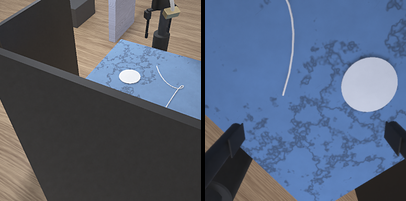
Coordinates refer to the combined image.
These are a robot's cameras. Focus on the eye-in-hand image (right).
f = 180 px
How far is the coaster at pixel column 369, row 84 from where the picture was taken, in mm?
About 319 millimeters.
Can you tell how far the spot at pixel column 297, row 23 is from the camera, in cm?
About 29.4 centimeters.
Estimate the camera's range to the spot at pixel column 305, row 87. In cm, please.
About 32.8 centimeters.
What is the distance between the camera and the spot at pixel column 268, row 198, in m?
About 1.301 meters.
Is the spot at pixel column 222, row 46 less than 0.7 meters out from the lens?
Yes.
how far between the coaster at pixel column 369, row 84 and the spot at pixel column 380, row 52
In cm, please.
About 5.7 centimeters.
